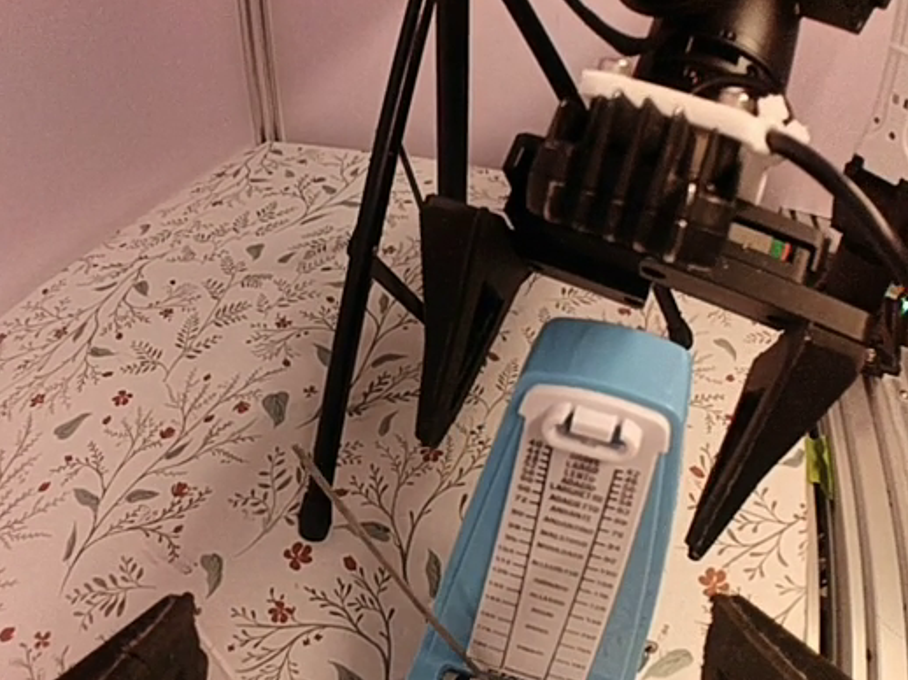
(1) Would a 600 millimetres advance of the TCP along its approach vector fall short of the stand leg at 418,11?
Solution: no
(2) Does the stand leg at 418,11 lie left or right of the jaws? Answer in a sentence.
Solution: Relative to the gripper, the stand leg at 418,11 is on the left.
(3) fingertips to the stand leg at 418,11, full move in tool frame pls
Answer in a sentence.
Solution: The TCP reaches the stand leg at 418,11 after a tool-frame translation of 17 millimetres to the left, 117 millimetres up and 243 millimetres forward.
